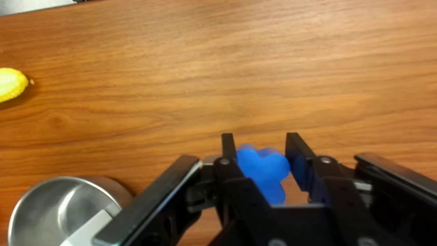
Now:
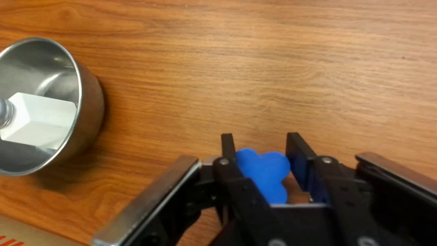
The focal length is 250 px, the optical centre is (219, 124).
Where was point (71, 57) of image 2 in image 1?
[105, 193]
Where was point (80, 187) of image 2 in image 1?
out of view
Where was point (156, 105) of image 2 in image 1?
hidden
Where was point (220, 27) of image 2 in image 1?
[227, 109]
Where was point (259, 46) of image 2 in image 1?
[269, 122]
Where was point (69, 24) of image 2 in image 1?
[65, 131]
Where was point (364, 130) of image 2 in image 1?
hidden
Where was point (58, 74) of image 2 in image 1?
[78, 190]
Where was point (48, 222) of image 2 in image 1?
out of view
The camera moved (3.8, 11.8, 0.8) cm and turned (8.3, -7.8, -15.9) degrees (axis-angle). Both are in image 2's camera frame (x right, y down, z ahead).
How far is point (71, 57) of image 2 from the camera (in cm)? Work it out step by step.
Same point in image 1: (105, 193)
Lens distortion: small
Corrected for the turn = (105, 193) rotated by (-8.3, 7.8, 15.9) degrees = (121, 199)
Shift in y = 199 - 57 = 142 px
Pixels from centre = 199 - 124 = 75 px
Depth = (focal length * move down - pixels from centre * move ahead) / shift = (250 * 11.8 - 75 * 0.8) / 142 = (2950 - 60) / 142 = 2890 / 142 = 20.4 cm
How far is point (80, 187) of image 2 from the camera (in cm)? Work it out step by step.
Same point in image 1: out of view, so can't triangulate
Estimated depth ≈ 24.6 cm
